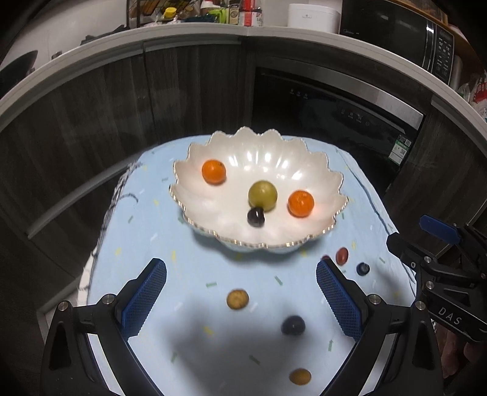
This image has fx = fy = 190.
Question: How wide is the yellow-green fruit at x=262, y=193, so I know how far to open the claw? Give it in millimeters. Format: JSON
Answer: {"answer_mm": 47}

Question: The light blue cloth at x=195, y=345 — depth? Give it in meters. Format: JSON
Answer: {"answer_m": 0.176}

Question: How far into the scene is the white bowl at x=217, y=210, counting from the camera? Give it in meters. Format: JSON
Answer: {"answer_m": 0.308}

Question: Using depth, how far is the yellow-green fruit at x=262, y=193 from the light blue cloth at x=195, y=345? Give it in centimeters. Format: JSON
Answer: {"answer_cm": 23.5}

